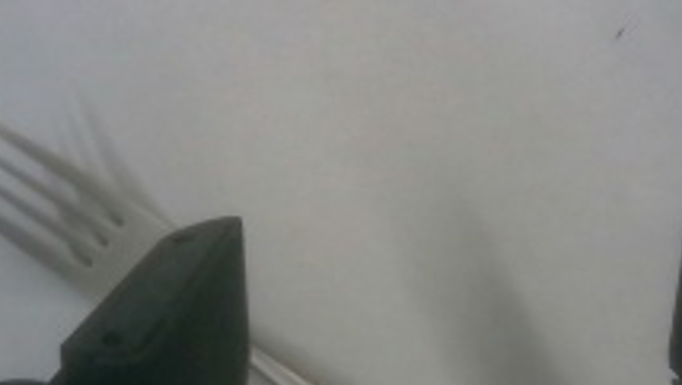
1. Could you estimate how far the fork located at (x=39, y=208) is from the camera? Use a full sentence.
The fork located at (x=39, y=208) has a depth from the camera of 0.175 m.
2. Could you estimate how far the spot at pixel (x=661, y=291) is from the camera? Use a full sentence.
The spot at pixel (x=661, y=291) has a depth from the camera of 0.151 m.
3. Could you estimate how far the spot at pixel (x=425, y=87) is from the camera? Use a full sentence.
The spot at pixel (x=425, y=87) has a depth from the camera of 0.171 m.
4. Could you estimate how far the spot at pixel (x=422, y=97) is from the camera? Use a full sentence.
The spot at pixel (x=422, y=97) has a depth from the camera of 0.170 m.
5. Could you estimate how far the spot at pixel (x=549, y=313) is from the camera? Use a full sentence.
The spot at pixel (x=549, y=313) has a depth from the camera of 0.154 m.
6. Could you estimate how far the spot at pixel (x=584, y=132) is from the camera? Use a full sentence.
The spot at pixel (x=584, y=132) has a depth from the camera of 0.163 m.
